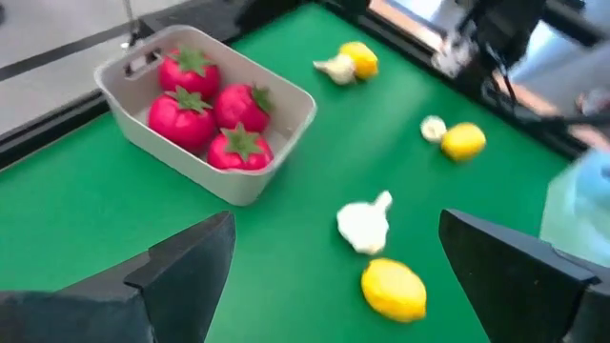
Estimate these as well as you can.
Give the end-effector-frame move to the grey-white bin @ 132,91, all three parts. I need it in mm. Tell me briefly.
I'd say 206mm to the left, 26mm up and 255mm forward.
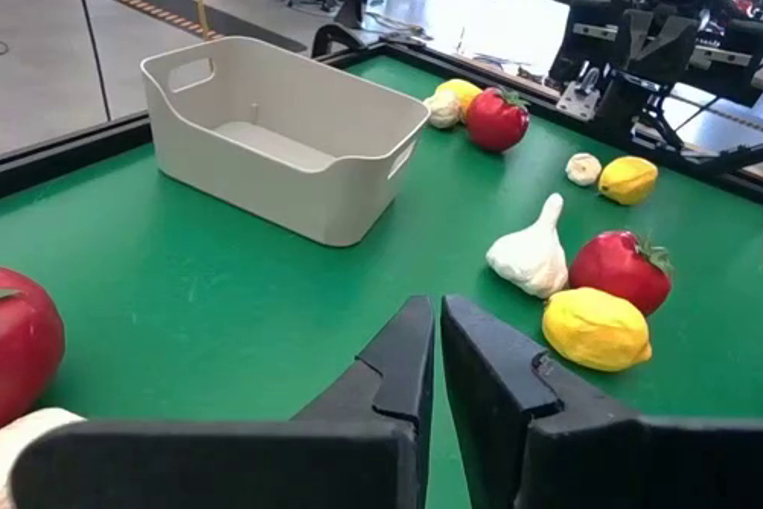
Give the end-effector-frame move to the lemon @ 593,326, all three parts. I need it in mm. Tell me briefly.
I'd say 117mm to the right, 101mm down and 175mm forward.
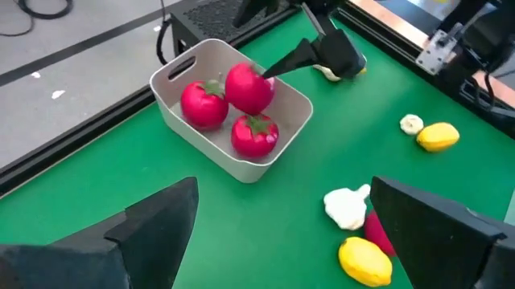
Give the end-effector-frame move to the lemon @ 365,263, all three parts. I need it in mm. Tell me briefly.
I'd say 118mm to the right, 185mm down and 151mm forward.
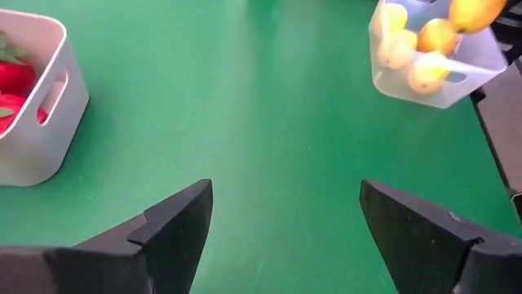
Give the end-effector-frame move to the red tomato @ 13,105, all three parts. I need it in mm. Tell me briefly.
I'd say 211mm to the left, 17mm up and 112mm forward.
